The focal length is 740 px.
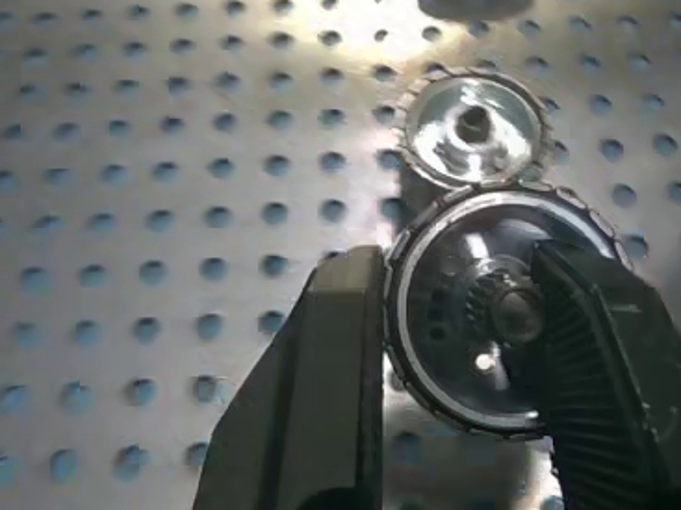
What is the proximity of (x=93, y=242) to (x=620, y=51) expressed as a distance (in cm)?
15.5

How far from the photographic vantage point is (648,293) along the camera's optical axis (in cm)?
8.2

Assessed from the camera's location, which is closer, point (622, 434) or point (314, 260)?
point (622, 434)

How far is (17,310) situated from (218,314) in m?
0.05

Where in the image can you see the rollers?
(479, 306)

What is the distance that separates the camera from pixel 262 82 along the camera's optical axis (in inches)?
8.17

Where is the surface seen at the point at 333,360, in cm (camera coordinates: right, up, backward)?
(-0.1, -1.1, -7.6)

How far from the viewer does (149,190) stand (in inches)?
7.63

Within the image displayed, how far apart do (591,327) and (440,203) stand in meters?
0.04

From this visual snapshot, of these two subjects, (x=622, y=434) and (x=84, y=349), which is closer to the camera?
(x=622, y=434)

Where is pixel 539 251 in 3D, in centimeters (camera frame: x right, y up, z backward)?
(2.8, 0.1, -10.0)

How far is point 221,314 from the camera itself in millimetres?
176

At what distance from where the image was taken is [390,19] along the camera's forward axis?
216 millimetres

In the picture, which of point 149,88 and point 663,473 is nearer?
point 663,473

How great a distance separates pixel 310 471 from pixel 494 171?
112 mm

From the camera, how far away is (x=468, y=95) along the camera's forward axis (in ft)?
0.55

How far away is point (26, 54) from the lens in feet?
0.72

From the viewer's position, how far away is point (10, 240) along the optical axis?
190 mm
